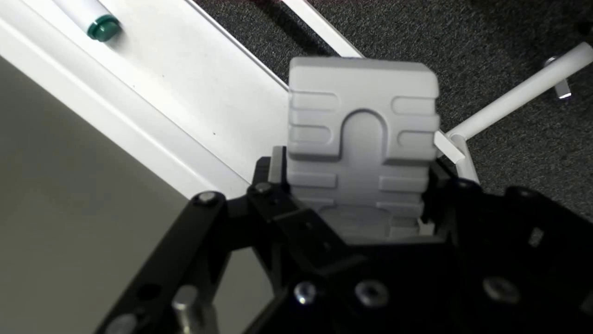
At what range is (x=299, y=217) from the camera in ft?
0.343

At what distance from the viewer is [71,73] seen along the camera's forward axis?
7.12 inches

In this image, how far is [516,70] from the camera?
29.35 inches

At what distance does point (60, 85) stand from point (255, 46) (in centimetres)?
73.5

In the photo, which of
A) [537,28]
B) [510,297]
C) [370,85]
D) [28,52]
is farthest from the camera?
[537,28]

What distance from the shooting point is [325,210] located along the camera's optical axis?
0.143 m

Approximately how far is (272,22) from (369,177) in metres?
0.777

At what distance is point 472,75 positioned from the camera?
777 millimetres

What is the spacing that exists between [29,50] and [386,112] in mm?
199

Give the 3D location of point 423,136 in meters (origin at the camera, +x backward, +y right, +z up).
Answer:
(-0.131, 0.054, 0.013)

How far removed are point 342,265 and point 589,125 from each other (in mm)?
1038

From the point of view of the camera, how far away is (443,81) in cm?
80.3

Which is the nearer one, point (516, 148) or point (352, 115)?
point (352, 115)

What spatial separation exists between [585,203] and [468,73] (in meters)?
0.537

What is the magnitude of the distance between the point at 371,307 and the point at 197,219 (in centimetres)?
6.8

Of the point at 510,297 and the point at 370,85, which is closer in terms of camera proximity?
the point at 510,297

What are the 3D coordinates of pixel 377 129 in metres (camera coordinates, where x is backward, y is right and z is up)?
(-0.133, 0.036, 0.015)

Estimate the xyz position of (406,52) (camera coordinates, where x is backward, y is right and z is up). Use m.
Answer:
(-0.790, 0.285, 0.283)

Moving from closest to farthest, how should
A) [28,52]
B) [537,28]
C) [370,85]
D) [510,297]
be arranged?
[510,297]
[370,85]
[28,52]
[537,28]

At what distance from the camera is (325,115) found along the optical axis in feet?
0.428

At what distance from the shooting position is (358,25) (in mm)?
785

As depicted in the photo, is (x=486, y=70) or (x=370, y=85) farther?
(x=486, y=70)

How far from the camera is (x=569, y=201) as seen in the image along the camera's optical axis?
0.913 m
